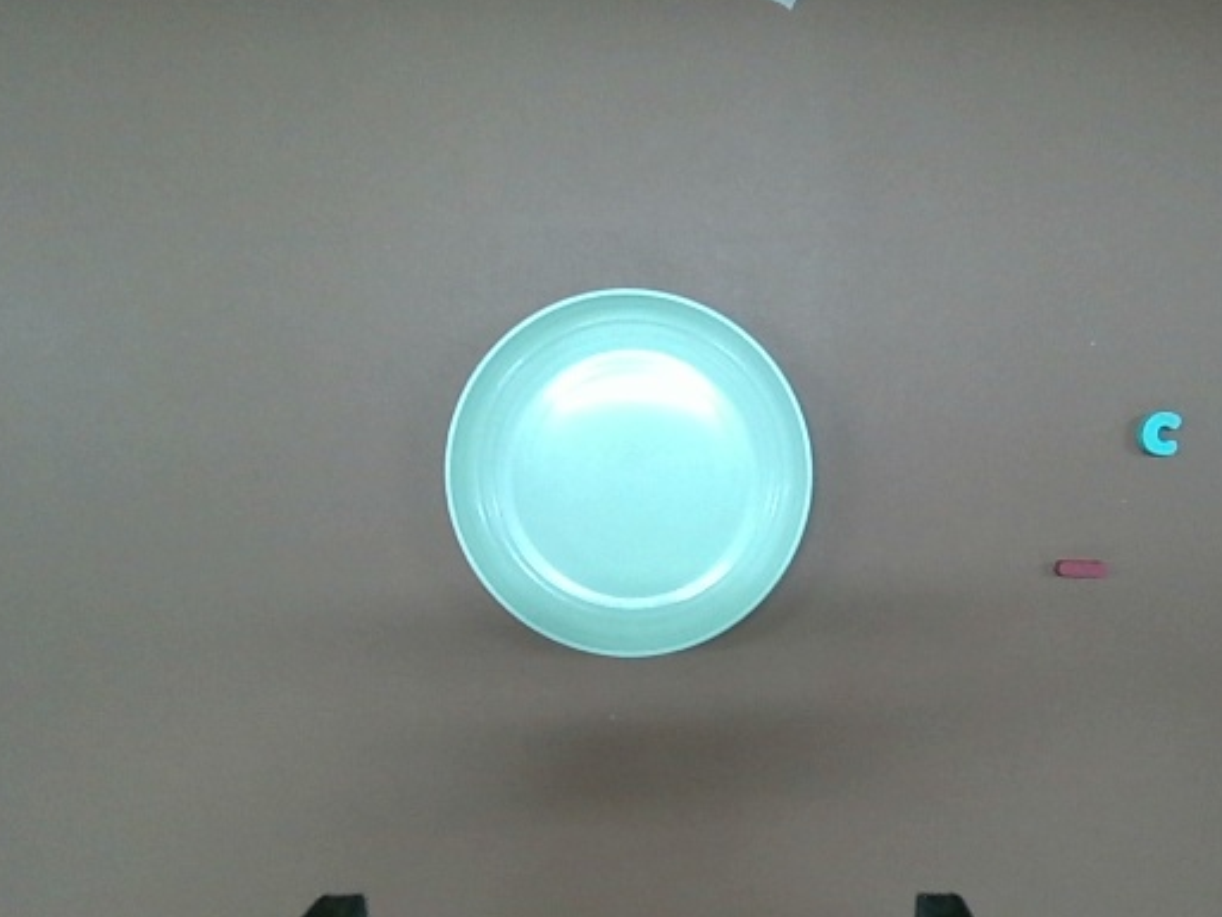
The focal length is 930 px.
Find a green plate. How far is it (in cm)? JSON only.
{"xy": [630, 453], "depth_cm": 51.5}
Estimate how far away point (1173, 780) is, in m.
0.559
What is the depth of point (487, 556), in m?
0.506
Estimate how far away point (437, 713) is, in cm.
53.9
